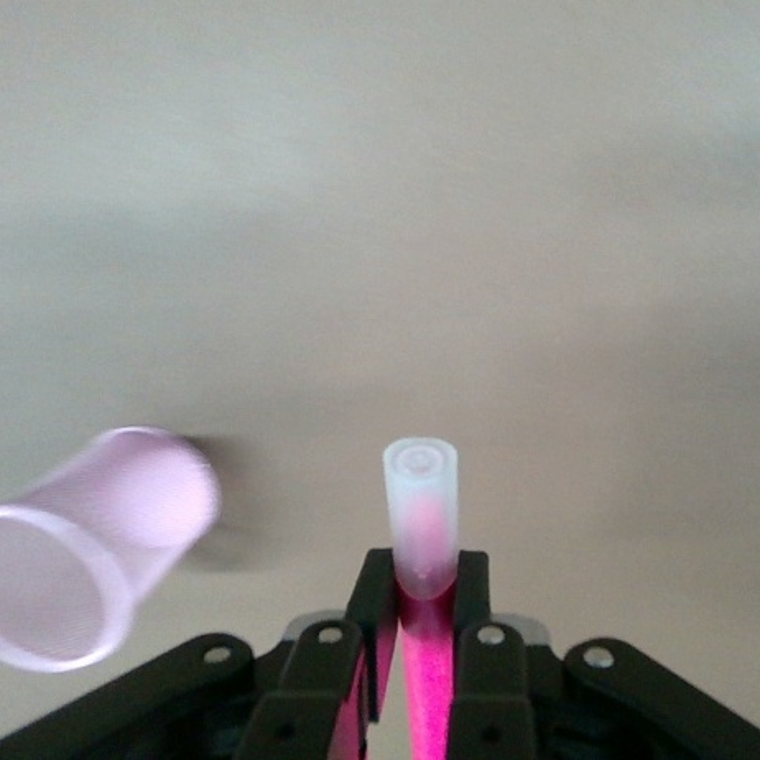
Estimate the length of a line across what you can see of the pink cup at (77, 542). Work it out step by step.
True span ≈ 8.4 cm
Edge pixels: (42, 480), (127, 630)
Apparent span = √((127 - 42)² + (630 - 480)²) = 172 px
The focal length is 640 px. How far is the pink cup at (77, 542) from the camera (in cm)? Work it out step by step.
Depth = focal length × true span / apparent span = 640 × 8.4 / 172 = 31.3 cm
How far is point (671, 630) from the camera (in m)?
0.380
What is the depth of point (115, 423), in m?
0.371
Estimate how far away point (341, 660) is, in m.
0.111
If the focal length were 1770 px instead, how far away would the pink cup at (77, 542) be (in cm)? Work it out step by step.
Depth = focal length × true span / apparent span = 1770 × 8.4 / 172 = 86.4 cm
